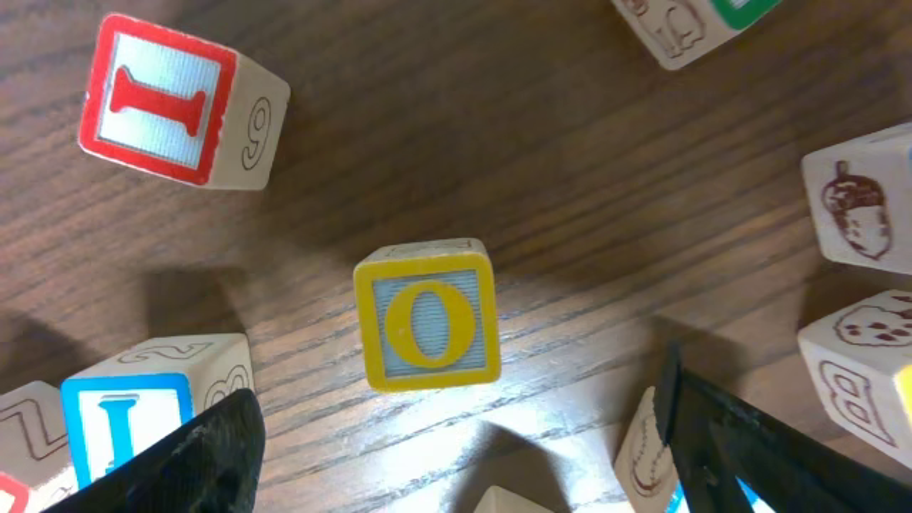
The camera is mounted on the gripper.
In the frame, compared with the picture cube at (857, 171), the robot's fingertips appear lower.
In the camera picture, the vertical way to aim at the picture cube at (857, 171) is up.
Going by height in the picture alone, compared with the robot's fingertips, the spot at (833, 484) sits lower.
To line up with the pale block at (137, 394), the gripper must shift left.
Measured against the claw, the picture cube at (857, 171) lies right.
